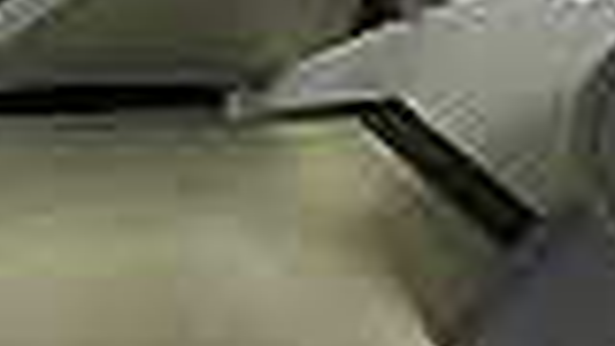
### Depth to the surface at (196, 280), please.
About 118 centimeters.

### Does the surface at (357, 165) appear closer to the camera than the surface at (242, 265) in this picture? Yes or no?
No

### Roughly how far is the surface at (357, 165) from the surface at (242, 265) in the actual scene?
Approximately 69 centimeters.

